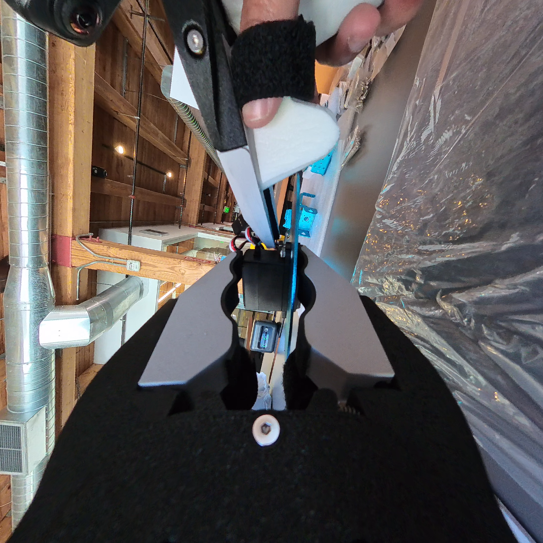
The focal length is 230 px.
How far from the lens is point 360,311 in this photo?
87 millimetres

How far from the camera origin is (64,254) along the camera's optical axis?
244.8 centimetres

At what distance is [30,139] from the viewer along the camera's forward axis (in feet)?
6.177

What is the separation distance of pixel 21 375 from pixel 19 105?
2440 millimetres

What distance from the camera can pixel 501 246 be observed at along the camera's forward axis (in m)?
0.095

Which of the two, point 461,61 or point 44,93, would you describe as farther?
point 44,93

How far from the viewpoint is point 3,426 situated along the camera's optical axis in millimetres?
2268

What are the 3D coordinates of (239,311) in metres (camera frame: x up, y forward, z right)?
(-0.781, 4.444, -0.615)

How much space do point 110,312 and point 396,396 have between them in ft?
11.360

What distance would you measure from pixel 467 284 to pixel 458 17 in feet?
0.566

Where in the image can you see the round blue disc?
(293, 293)

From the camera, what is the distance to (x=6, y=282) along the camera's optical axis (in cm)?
208.2

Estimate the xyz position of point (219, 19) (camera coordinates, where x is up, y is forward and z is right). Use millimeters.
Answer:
(92, 83, -19)

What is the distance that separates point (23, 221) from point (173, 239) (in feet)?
8.243

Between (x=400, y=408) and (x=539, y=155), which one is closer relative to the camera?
(x=400, y=408)

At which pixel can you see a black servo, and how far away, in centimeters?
(264, 282), 14.8 centimeters

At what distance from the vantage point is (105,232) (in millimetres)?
3880

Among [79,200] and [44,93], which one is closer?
[44,93]

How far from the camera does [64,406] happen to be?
9.806ft
